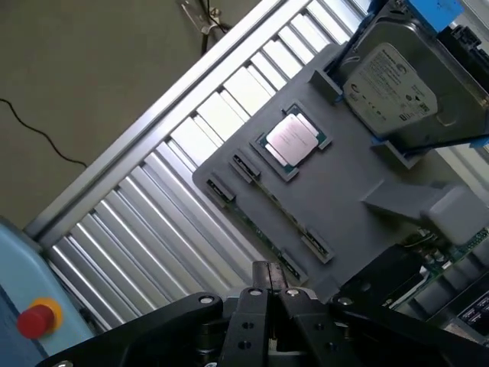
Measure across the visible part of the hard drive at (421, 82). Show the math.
Actual size ≈ 10.3 cm
Edge pixels: (367, 21), (472, 139)
Size in the image = √((472 − 367)² + (139 − 21)²) = 158 px
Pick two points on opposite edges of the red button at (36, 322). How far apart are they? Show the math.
Actual size ≈ 2.9 cm
Edge pixels: (27, 309), (44, 333)
Size in the image = √((44 − 27)² + (333 − 309)²) = 29 px
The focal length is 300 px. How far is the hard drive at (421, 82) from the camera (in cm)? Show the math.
Distance from the camera = focal length × actual size / size in the image = 300 × 10.3 / 158 = 19.6 cm
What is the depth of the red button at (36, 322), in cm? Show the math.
Distance from the camera = focal length × actual size / size in the image = 300 × 2.9 / 29 = 30.0 cm
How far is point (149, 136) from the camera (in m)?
0.33
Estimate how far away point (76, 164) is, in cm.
124.0
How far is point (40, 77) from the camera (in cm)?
124.6
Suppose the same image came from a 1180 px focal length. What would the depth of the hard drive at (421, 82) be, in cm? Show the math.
Distance from the camera = focal length × actual size / size in the image = 1180 × 10.3 / 158 = 76.9 cm
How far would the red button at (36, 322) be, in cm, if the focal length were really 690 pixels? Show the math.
Distance from the camera = focal length × actual size / size in the image = 690 × 2.9 / 29 = 69.0 cm
